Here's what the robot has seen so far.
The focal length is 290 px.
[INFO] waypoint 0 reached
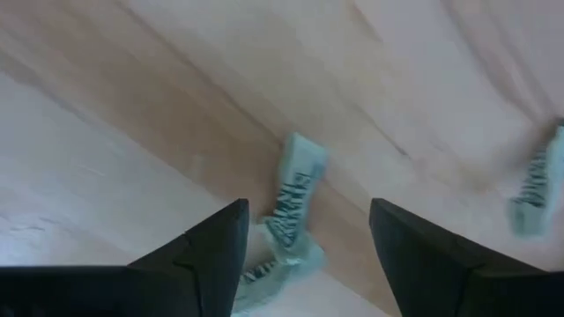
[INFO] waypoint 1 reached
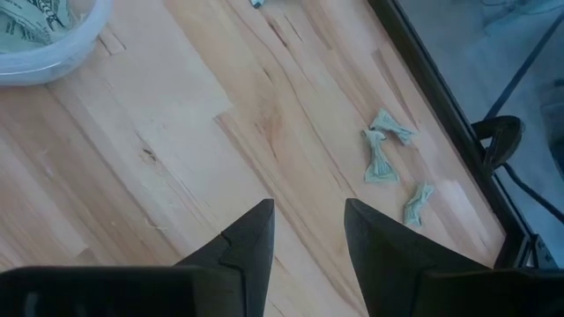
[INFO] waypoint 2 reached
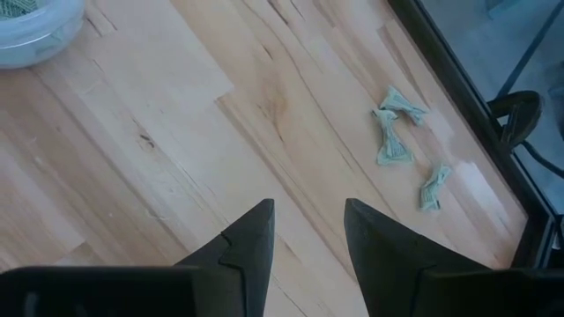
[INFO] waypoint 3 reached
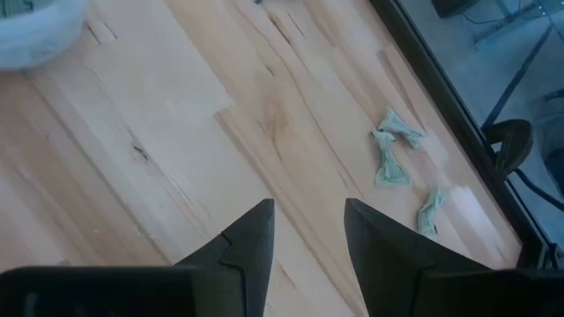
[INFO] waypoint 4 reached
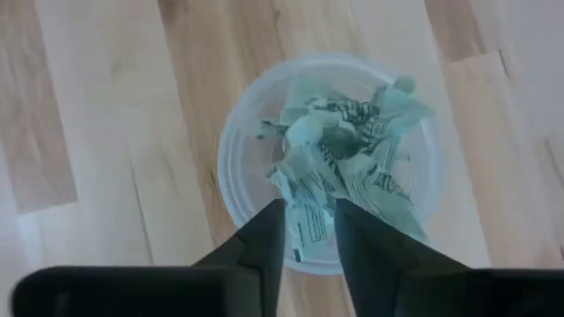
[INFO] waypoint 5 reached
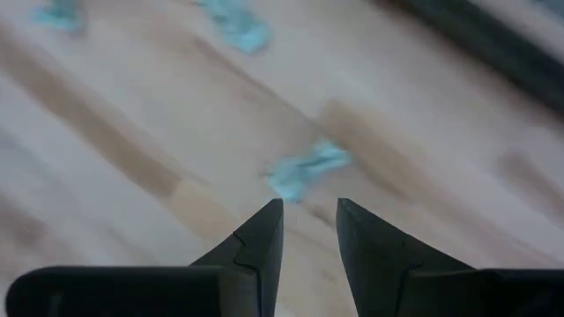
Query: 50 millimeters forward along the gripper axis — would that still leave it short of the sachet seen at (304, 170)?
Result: Yes.
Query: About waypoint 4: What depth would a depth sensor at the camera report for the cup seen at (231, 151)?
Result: 142 millimeters.
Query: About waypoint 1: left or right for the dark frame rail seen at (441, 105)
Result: Right.
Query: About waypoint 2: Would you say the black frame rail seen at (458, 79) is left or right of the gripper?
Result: Right.
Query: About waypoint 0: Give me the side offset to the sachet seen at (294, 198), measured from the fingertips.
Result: Left by 6 millimeters.
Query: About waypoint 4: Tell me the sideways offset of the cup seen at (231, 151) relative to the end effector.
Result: Left by 36 millimeters.
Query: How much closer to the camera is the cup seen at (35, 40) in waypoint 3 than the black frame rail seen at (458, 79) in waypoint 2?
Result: 204 millimeters.
